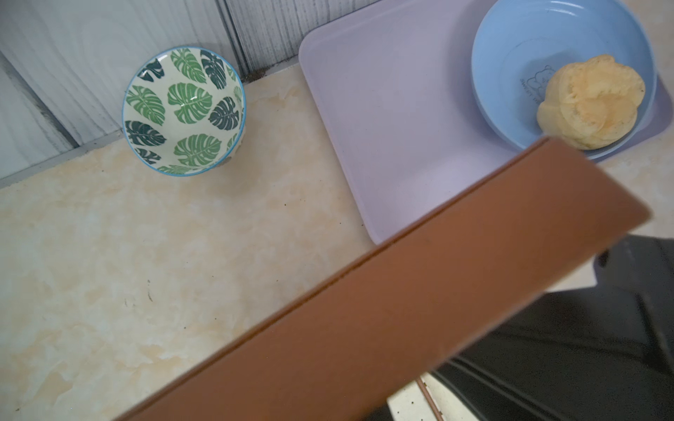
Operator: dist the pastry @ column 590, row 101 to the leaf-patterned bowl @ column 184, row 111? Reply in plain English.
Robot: Approximately 0.433 metres.
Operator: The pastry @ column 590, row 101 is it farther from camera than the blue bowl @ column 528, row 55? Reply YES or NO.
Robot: NO
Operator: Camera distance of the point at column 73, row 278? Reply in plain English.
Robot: Its depth is about 0.267 metres.
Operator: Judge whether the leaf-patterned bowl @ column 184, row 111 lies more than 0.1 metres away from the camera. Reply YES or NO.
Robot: YES
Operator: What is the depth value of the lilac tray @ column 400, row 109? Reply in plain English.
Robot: Its depth is about 0.281 metres.
